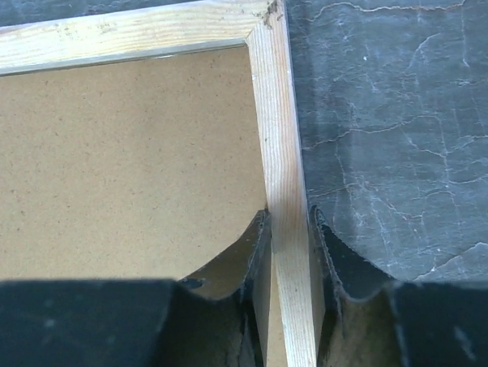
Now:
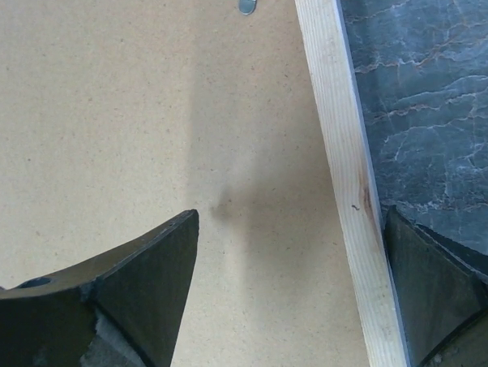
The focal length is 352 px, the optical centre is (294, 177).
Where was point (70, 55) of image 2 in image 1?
out of view
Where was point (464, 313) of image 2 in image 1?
on the gripper
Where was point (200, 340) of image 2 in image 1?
out of view
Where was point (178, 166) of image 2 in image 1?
out of view
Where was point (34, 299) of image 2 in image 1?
on the gripper
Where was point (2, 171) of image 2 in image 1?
out of view
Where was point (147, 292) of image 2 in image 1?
on the gripper
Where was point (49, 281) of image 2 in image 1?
on the gripper
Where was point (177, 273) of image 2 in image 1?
on the gripper
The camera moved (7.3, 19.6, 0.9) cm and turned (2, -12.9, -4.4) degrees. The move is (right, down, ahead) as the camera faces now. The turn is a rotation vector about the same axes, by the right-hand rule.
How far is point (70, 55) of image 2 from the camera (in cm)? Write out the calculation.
Same point in image 1: out of view, so can't triangulate
Depth ≈ 18.7 cm
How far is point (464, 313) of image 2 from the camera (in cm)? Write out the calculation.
Same point in image 1: it moves with the camera, so can't triangulate
Depth ≈ 8.0 cm
